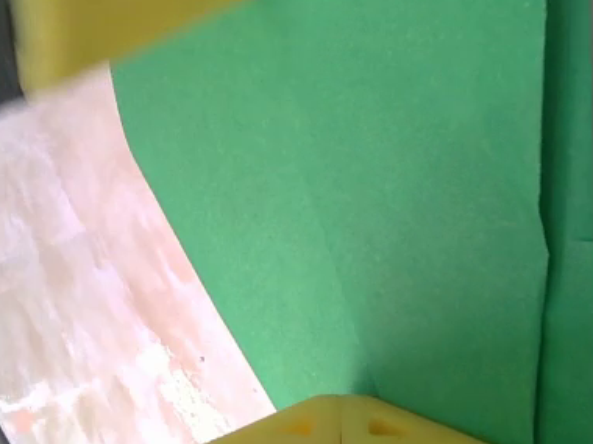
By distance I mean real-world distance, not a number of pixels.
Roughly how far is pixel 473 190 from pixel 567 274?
1.4cm

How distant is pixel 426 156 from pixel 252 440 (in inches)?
1.62

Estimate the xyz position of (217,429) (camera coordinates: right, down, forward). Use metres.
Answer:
(-0.015, 0.041, 0.125)

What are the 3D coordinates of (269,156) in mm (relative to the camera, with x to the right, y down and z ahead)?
(-4, -10, 97)

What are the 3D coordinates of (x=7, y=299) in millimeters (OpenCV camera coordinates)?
(-94, 25, 207)

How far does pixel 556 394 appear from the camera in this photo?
0.068 metres

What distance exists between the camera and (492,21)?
0.213ft

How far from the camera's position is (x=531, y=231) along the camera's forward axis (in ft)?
0.218

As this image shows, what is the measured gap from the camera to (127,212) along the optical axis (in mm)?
135

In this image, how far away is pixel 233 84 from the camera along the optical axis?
0.100 metres

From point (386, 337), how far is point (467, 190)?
0.084 ft

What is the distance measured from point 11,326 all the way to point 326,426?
16.0 cm

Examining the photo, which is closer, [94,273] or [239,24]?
[239,24]

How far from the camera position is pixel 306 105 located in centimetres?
8.8

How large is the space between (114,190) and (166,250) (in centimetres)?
2.2

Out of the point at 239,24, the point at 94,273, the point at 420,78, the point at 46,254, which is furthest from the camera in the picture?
the point at 46,254

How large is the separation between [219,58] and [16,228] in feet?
0.380

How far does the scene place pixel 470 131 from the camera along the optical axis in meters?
0.069

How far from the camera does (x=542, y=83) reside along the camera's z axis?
6.2cm

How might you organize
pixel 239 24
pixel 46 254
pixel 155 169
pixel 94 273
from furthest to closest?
pixel 46 254, pixel 94 273, pixel 155 169, pixel 239 24

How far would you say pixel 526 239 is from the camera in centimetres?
6.7

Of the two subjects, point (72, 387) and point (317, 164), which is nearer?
point (317, 164)

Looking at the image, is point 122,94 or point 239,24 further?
point 122,94
